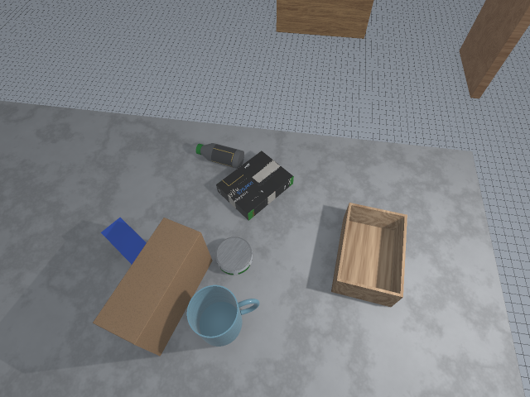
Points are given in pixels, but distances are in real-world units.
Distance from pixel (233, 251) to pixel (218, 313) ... 139 mm
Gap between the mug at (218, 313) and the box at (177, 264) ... 35 mm
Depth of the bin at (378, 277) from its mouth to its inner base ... 73 mm
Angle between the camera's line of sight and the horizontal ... 58 deg
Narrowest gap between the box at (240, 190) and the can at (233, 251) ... 63 mm
